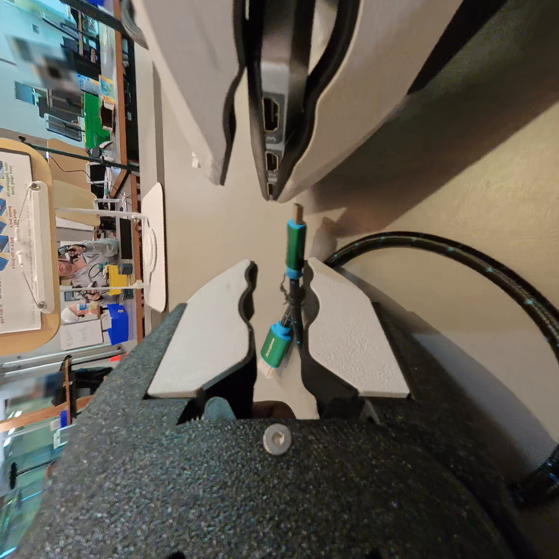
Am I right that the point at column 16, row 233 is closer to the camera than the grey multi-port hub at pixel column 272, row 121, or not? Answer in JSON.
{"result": false}

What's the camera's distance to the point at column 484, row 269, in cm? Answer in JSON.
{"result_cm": 8.8}

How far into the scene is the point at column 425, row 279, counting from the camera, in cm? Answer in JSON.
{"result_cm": 10.5}

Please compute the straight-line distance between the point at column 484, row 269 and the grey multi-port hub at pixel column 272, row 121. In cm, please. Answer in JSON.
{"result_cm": 9.3}

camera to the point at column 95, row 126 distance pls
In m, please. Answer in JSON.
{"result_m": 1.651}

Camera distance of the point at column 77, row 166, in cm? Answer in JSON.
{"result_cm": 166.6}

